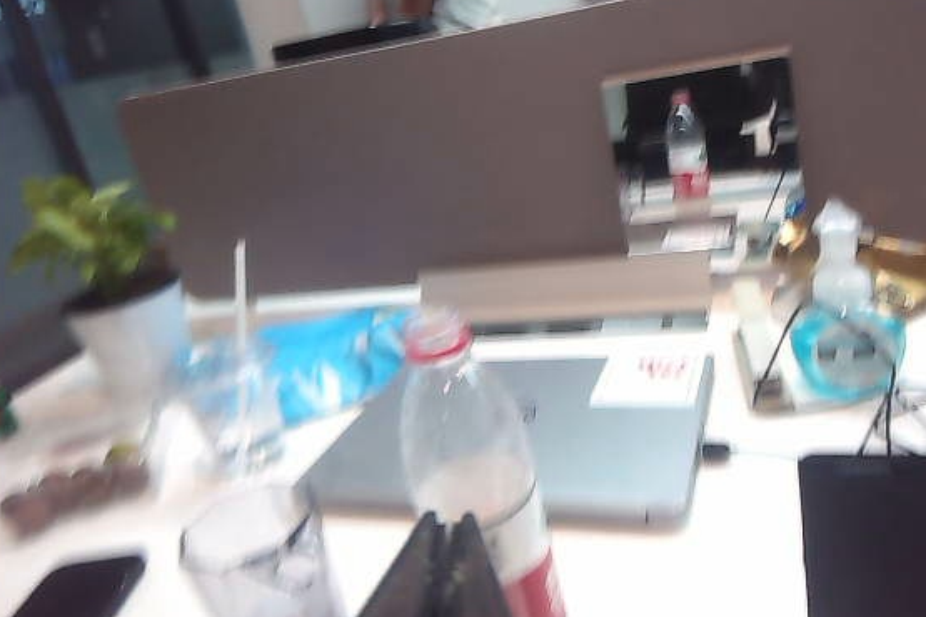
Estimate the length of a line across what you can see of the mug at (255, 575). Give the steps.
Real size ≈ 7.1 cm
Edges: (196, 590), (326, 558)
Apparent size = √((326 − 196)² + (590 − 558)²) = 134 px
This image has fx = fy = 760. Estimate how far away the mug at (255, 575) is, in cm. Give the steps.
Distance = focal length × real size / apparent size = 760 × 7.1 / 134 = 40.3 cm
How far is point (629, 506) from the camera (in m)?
0.518
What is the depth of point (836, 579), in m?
0.445
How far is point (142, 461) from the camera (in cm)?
70.3
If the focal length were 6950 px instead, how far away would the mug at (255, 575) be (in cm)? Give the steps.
Distance = focal length × real size / apparent size = 6950 × 7.1 / 134 = 368.2 cm
